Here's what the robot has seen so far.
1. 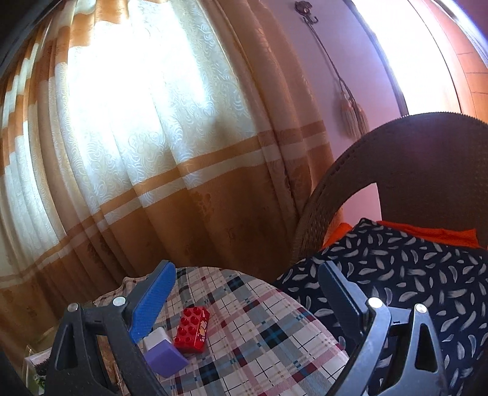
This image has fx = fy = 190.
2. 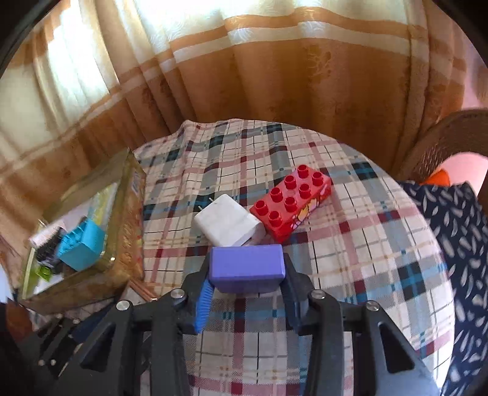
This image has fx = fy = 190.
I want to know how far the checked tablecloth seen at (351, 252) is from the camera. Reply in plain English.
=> That's 113 mm.
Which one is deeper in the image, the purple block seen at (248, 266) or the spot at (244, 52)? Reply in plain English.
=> Probably the spot at (244, 52).
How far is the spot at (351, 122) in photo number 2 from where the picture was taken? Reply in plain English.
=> Maybe 332 mm.
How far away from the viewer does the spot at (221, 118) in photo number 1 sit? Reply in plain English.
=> Somewhere near 452 mm.
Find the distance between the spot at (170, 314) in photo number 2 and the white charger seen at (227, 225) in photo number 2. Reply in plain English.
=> About 81 mm.
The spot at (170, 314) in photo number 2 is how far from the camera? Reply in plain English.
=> Looks like 63 mm.
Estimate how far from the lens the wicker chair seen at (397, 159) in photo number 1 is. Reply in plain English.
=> 321 mm from the camera.
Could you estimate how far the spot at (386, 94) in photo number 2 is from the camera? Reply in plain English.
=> Roughly 229 mm from the viewpoint.
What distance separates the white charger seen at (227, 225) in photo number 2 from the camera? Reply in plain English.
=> Around 136 mm.
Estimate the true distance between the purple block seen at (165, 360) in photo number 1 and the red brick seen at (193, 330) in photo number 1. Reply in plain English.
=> Roughly 52 mm.
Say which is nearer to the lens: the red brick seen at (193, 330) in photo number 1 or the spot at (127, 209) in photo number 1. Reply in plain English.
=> The red brick seen at (193, 330) in photo number 1 is the nearer one.
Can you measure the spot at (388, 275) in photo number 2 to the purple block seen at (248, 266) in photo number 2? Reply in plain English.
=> Around 95 mm.
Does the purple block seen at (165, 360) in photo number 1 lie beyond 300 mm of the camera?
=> no
